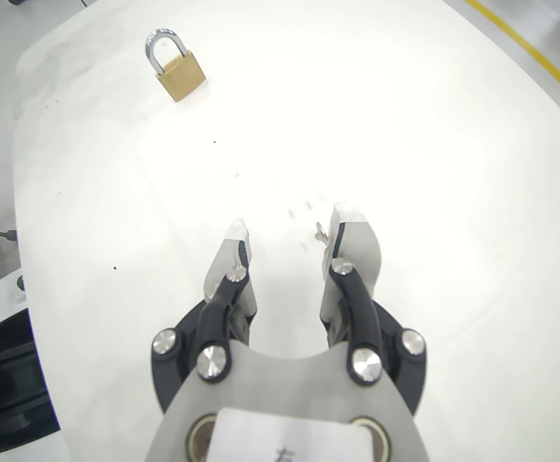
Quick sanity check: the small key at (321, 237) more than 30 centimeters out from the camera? No
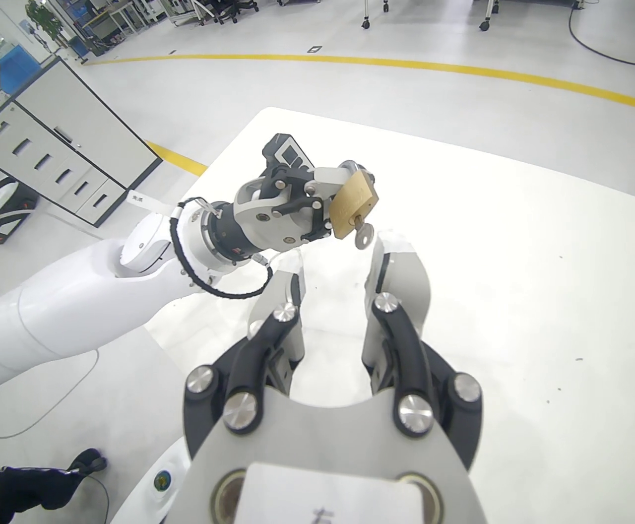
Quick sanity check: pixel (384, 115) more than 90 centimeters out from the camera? Yes
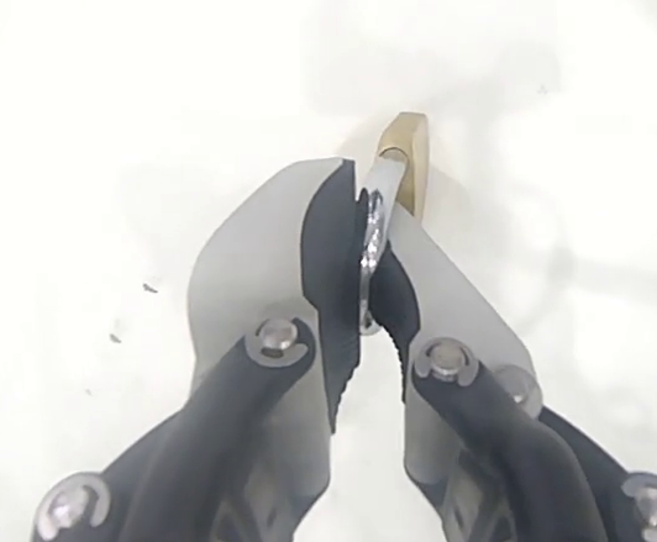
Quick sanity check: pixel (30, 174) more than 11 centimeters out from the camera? Yes
